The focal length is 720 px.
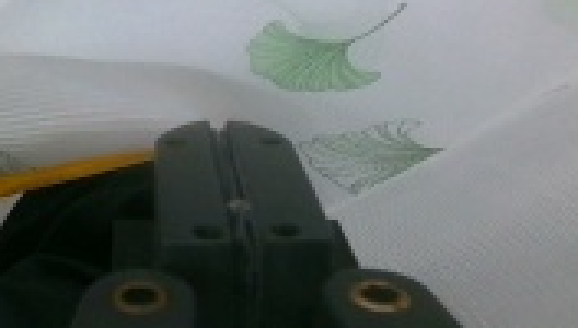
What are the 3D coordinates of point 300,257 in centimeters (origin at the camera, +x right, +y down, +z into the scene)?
(0.1, 1.1, 8.6)

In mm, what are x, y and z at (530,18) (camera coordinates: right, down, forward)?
(84, -53, 273)

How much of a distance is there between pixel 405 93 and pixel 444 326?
0.192 metres

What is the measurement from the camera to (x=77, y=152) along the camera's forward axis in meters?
0.168

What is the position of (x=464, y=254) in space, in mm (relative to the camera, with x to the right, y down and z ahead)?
(51, 27, 228)

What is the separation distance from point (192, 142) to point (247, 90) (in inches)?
5.82

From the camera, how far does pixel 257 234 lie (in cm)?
8.6

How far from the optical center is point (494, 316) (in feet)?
0.717

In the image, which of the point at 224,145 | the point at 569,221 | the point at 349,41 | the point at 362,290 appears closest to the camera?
the point at 362,290

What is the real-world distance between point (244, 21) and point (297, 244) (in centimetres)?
20.5

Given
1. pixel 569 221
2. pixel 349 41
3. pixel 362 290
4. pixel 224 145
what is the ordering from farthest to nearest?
pixel 349 41
pixel 569 221
pixel 224 145
pixel 362 290

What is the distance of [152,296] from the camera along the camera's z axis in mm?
74

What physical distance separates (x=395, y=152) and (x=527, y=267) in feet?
0.172

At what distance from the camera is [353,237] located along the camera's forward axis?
0.232m

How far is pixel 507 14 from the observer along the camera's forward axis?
0.899 ft

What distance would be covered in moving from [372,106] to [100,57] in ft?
0.348

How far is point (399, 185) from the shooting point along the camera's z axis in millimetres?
240

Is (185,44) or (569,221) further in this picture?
(185,44)

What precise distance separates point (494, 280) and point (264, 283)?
0.153m

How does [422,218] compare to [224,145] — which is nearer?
[224,145]

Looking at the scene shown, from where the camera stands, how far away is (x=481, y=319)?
21.8 centimetres

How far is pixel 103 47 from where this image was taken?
0.905 feet
